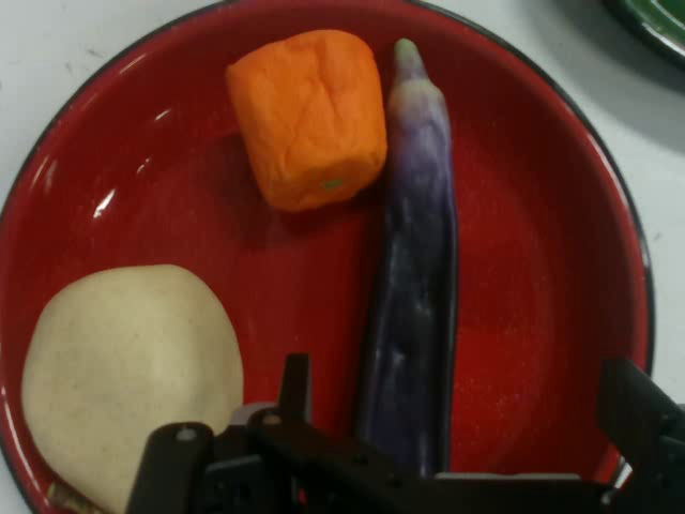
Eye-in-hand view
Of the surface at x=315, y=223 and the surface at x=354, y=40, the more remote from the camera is the surface at x=315, y=223.
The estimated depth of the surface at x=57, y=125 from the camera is 25.3 cm.
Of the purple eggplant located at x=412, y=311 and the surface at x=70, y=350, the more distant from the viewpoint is the purple eggplant located at x=412, y=311.
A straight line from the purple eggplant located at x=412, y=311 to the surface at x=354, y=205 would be 5.3 cm long.
